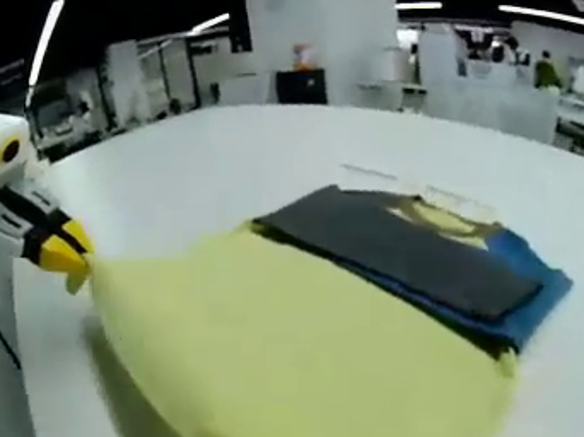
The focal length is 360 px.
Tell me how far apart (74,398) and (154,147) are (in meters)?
1.041

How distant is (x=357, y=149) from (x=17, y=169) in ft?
2.053

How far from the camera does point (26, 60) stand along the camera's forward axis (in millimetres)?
4122

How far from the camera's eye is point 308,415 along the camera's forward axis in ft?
0.571

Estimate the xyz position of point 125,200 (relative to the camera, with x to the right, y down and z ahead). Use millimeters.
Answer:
(-321, -49, 659)

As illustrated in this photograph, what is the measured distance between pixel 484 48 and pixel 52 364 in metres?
5.546

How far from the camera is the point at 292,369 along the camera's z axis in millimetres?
212

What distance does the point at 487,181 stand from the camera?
0.548m

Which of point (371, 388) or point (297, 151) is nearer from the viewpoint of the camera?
point (371, 388)

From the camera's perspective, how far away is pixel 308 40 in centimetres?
291.5

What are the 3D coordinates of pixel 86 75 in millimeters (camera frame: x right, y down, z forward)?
(-3153, -2499, 4817)

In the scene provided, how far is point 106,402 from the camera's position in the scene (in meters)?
0.220

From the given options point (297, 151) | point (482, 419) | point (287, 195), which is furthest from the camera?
point (297, 151)

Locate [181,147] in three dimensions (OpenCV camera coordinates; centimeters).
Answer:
(-31.9, -22.2, 103.2)

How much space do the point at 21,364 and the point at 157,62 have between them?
6139mm

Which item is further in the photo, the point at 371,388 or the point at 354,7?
the point at 354,7

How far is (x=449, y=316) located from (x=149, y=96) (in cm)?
619.9

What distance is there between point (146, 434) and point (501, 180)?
0.629 meters

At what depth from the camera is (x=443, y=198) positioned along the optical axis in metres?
0.486

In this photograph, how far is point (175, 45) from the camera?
17.628ft

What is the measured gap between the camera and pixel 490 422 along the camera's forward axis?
0.170 metres

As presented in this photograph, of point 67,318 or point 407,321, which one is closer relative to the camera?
point 407,321

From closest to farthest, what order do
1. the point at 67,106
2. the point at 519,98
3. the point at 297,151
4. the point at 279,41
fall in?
the point at 297,151 < the point at 519,98 < the point at 279,41 < the point at 67,106
